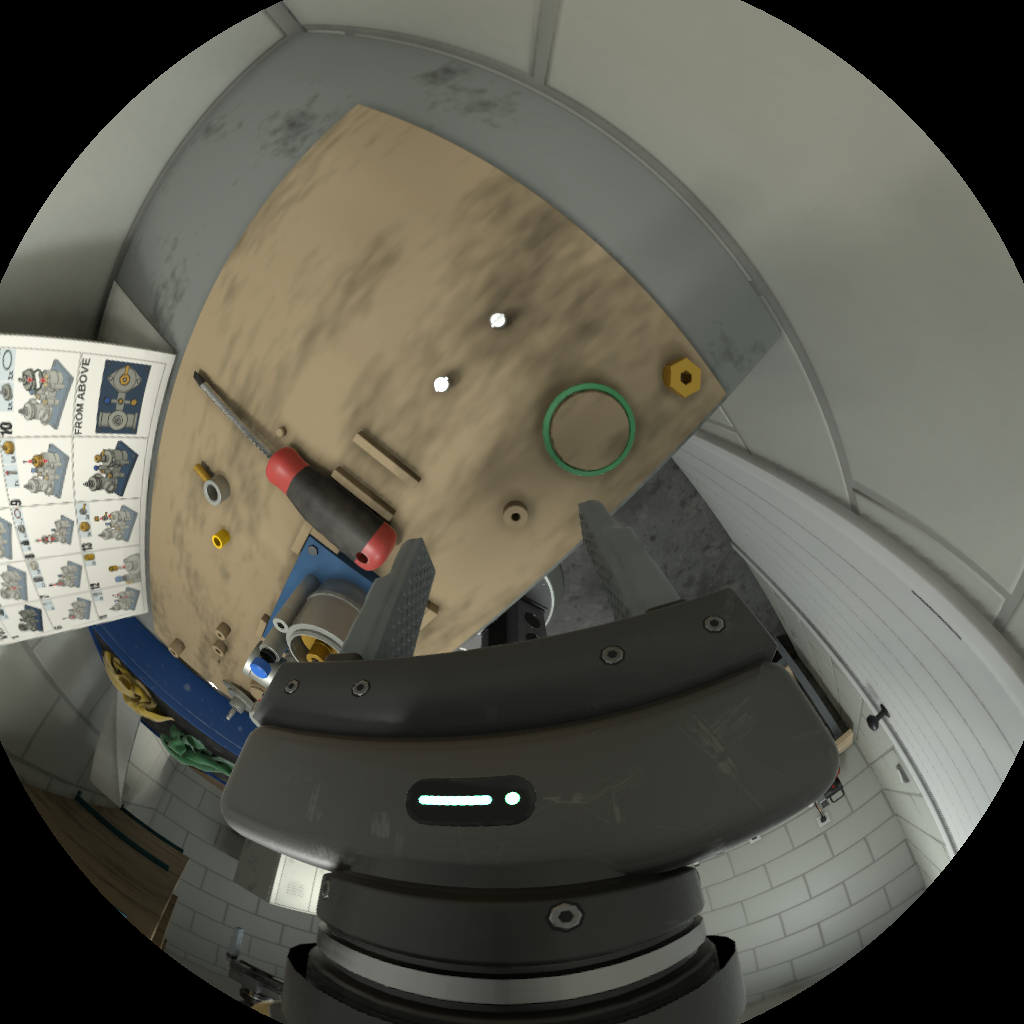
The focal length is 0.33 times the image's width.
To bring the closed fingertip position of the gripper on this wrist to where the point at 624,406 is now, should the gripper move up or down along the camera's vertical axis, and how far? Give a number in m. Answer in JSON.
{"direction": "up", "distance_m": 0.073}

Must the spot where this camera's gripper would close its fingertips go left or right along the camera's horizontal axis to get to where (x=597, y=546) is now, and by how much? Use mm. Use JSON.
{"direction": "right", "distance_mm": 34}

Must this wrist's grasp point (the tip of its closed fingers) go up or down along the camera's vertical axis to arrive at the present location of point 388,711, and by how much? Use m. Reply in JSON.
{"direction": "down", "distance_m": 0.025}

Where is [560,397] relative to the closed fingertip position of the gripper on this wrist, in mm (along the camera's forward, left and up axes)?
(28, -31, 76)

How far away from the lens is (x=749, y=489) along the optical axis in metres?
0.584

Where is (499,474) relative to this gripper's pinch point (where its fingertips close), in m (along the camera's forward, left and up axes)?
(0.057, 0.004, 0.036)

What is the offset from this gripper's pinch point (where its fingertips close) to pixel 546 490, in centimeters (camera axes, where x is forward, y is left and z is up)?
(6.2, -2.6, 2.6)

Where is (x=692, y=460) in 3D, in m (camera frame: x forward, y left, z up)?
(0.873, -0.521, 0.149)

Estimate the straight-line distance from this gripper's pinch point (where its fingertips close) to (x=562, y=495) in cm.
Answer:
7.7

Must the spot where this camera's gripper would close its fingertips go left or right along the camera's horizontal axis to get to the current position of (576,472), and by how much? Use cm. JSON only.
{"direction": "right", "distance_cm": 4.3}

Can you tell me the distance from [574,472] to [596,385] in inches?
2.09

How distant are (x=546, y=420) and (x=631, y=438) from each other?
0.173ft

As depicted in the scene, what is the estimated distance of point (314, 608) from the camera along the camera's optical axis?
19.1 cm

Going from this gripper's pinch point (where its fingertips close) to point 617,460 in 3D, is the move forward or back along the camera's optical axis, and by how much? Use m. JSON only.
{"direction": "forward", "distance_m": 0.044}

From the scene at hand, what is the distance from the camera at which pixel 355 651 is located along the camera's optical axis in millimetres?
86

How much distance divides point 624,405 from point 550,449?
51 mm

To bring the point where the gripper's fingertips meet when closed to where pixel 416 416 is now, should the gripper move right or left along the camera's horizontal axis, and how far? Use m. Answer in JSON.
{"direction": "left", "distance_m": 0.053}

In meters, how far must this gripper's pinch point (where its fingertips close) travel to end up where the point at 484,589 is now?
0.106

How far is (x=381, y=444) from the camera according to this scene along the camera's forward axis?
0.652 ft

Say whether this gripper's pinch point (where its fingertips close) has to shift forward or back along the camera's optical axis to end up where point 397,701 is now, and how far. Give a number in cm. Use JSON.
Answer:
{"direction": "back", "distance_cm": 9.8}
